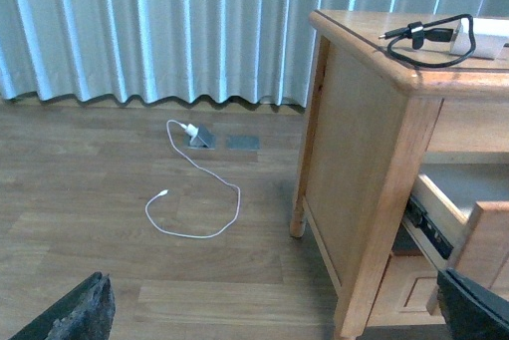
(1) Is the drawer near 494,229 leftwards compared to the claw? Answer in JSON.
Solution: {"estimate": false}
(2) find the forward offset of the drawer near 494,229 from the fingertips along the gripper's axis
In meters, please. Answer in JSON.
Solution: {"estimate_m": 0.233}
